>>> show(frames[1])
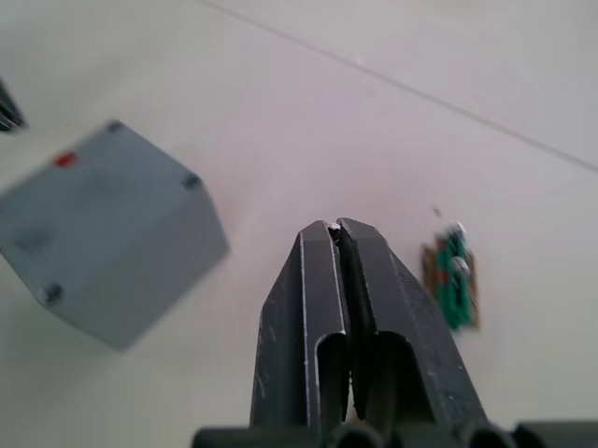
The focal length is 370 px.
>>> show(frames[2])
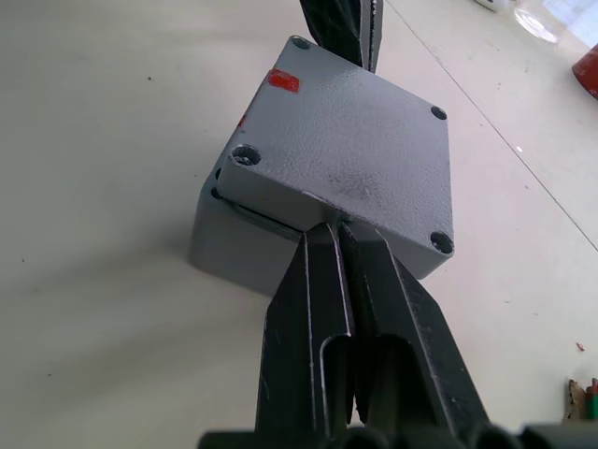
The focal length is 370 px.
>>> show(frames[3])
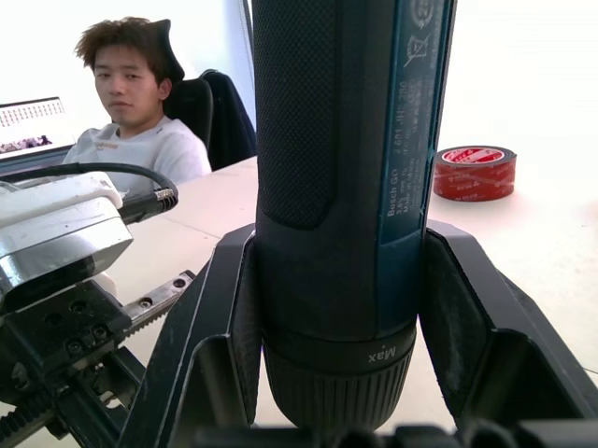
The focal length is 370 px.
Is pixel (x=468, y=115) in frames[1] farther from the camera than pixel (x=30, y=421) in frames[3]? yes
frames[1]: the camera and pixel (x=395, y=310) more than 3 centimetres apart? yes
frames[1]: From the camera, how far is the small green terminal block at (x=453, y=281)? 18 centimetres
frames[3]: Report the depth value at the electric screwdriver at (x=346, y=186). 6 centimetres
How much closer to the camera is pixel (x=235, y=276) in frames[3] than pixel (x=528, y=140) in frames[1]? 19 centimetres
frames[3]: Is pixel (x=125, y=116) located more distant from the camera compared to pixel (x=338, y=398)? yes
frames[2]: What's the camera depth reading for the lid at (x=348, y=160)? 11 centimetres
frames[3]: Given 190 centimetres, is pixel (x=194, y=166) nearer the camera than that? yes
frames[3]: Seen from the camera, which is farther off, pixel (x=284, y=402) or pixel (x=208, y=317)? pixel (x=284, y=402)
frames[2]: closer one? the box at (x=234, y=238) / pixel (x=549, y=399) the box at (x=234, y=238)
